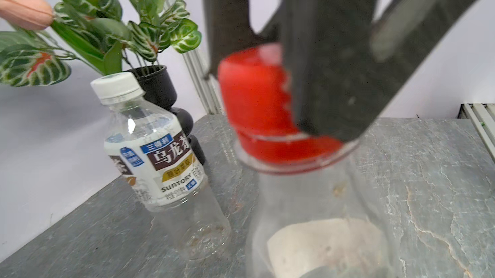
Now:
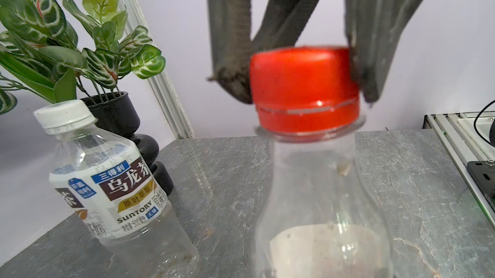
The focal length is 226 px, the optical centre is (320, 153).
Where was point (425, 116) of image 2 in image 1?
[462, 104]
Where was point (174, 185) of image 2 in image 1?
[206, 159]
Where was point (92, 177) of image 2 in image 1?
[141, 147]
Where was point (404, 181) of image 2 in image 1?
[435, 172]
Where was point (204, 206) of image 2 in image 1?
[233, 181]
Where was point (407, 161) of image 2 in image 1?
[440, 152]
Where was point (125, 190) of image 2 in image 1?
[169, 161]
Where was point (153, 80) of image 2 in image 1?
[187, 54]
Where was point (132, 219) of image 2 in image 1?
[174, 189]
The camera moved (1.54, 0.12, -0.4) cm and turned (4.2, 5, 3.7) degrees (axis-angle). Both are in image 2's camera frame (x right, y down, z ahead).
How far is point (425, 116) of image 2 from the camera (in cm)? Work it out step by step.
Match in image 1: (462, 104)
Lens distortion: small
Corrected for the turn = (462, 104) rotated by (-4.2, -5, -3.7) degrees = (431, 115)
Shift in x = 431 − 425 = 6 px, too small to triangulate
Depth ≈ 59.7 cm
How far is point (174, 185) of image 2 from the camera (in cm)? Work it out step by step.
Match in image 1: (206, 159)
Lens distortion: small
Corrected for the turn = (206, 159) rotated by (-4.2, -5, -3.7) degrees = (180, 185)
Shift in x = 180 − 174 = 6 px, too small to triangulate
Depth ≈ 45.6 cm
